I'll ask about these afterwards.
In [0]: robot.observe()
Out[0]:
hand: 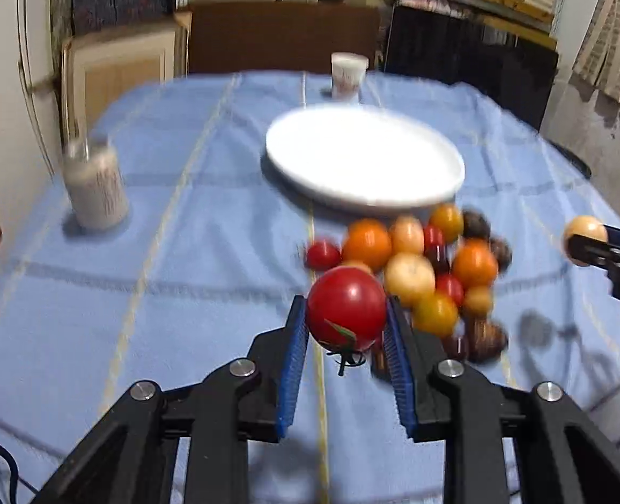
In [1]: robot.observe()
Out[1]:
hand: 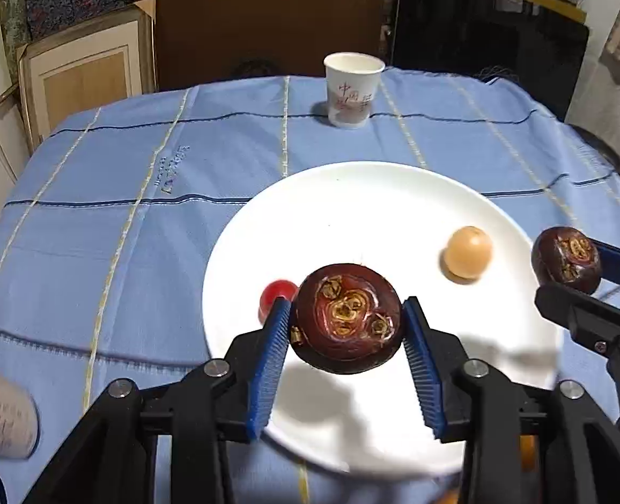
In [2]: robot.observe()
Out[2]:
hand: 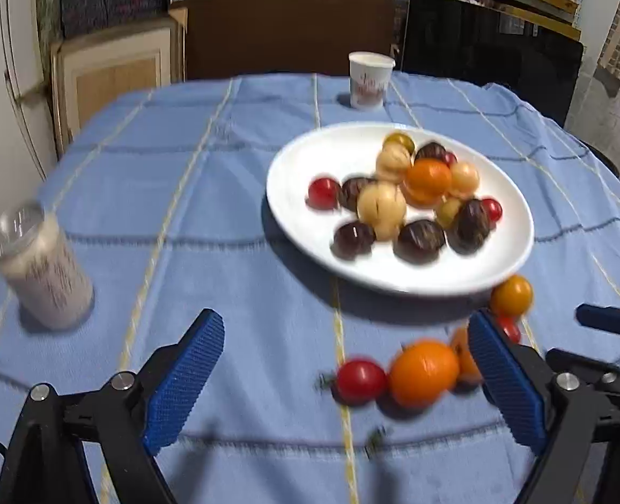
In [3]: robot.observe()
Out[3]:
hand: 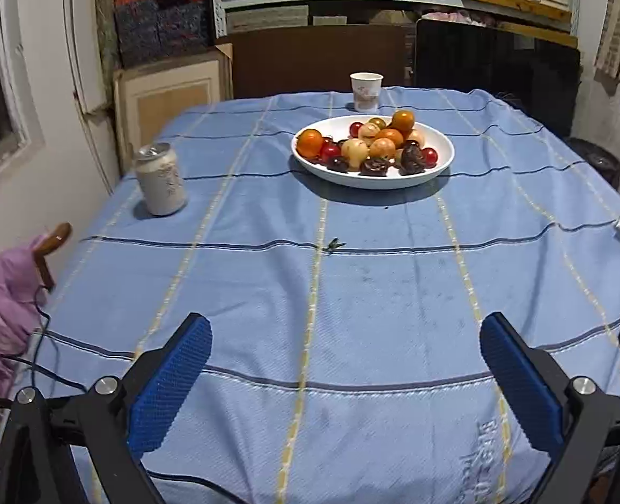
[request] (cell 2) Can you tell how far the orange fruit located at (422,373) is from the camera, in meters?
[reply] 0.167 metres.
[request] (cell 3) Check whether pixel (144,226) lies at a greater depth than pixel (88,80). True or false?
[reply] False.
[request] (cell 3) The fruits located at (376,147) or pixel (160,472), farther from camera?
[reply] The fruits located at (376,147).
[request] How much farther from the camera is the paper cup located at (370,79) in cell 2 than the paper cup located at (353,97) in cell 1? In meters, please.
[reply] 0.084 metres.
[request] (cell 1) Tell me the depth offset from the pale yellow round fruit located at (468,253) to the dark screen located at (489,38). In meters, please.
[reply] 0.703 metres.
